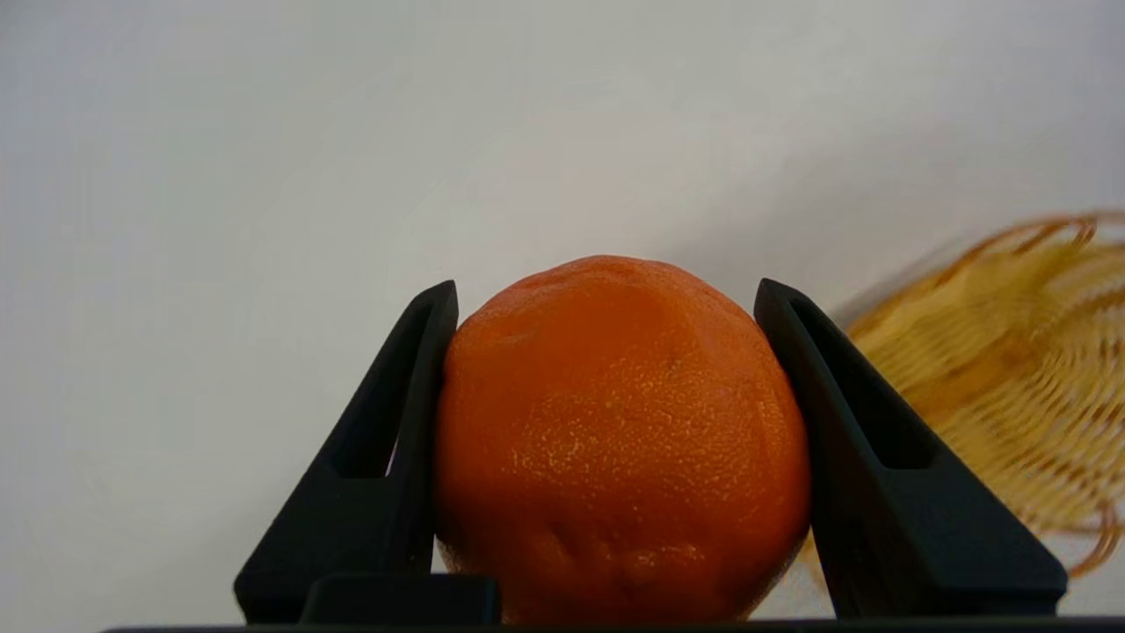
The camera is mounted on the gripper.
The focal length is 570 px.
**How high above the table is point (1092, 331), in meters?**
About 0.017 meters

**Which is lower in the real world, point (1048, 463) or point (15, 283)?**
Point (15, 283)

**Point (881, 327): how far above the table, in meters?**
About 0.026 meters

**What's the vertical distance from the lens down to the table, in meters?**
About 0.260 meters

